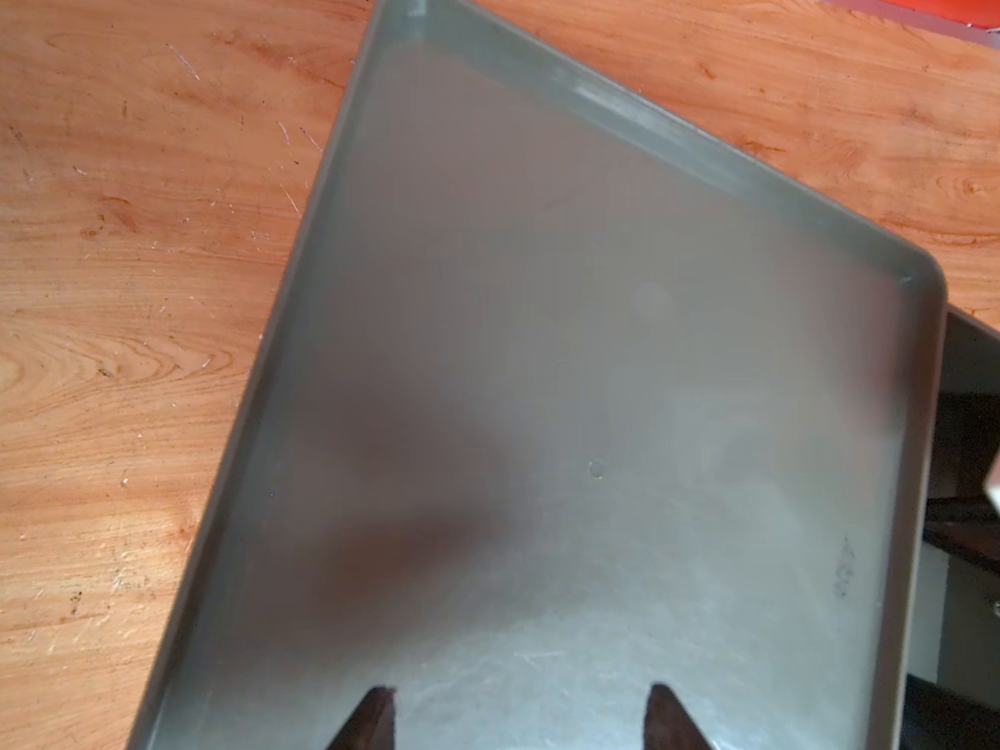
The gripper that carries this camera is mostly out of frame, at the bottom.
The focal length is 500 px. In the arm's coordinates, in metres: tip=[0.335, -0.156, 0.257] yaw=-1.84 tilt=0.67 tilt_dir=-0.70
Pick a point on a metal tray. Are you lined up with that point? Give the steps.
Metal tray: pixel (572, 481)
Where the gripper would land if lowered vertically: (467, 649)
Offset right in the image ≈ 0.027 m
Offset up in the image ≈ 0.043 m
Image right, in the arm's axes = (cos(yaw), sin(yaw)) = (cos(-1.84), sin(-1.84)) = (-0.266, -0.964)
Image up, in the arm's axes = (-sin(yaw), cos(yaw)) = (0.964, -0.266)
Move = offset right · image right + offset up · image up = 0.027 · (-0.266, -0.964) + 0.043 · (0.964, -0.266) = (0.034, -0.037) m
New position = tip + move = (0.335, -0.156) + (0.034, -0.037) = (0.369, -0.193) m
Length of the move = √(0.034² + (-0.037)²) = 0.050 m
Lined up (within 0.02 m)? 0.050 ≥ 0.02, so no
